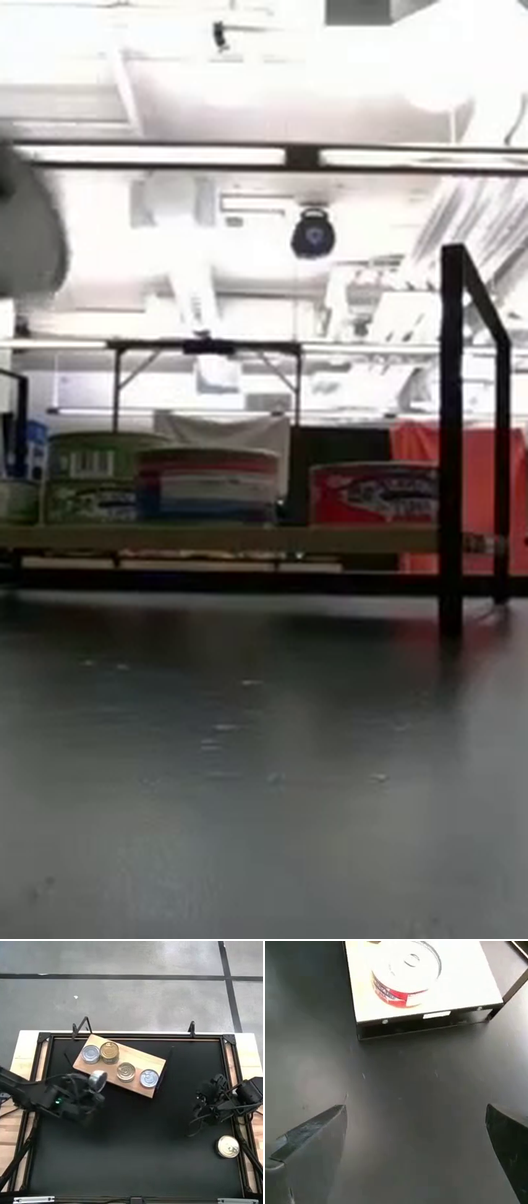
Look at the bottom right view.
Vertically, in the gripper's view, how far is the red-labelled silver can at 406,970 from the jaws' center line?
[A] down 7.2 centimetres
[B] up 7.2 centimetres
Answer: B
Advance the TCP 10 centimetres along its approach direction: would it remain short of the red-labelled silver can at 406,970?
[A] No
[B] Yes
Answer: B
